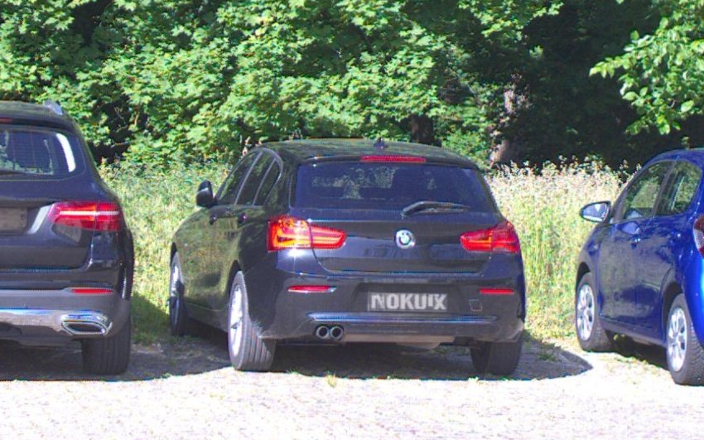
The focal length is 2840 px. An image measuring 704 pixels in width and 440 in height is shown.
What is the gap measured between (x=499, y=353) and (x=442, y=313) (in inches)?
45.0

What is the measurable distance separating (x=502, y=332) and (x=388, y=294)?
71 cm

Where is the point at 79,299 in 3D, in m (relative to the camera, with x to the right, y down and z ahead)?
(-1.54, 0.45, 15.98)

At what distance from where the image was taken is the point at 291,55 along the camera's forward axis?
96.7ft

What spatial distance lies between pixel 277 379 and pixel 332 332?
0.43m

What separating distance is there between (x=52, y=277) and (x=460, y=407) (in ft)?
7.91

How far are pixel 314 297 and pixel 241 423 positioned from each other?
188cm

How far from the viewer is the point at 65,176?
52.3 feet

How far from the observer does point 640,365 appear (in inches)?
741

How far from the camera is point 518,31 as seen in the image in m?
34.0

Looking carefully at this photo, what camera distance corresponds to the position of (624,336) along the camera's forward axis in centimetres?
1966

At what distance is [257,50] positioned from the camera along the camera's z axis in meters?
30.0

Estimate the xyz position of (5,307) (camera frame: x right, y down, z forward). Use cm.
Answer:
(-196, 50, 1601)

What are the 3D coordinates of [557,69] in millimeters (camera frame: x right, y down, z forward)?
(2669, -1945, 36907)

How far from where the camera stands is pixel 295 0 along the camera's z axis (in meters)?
29.8

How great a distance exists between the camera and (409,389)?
16584 mm

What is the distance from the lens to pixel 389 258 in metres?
16.8

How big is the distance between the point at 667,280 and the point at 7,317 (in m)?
4.55
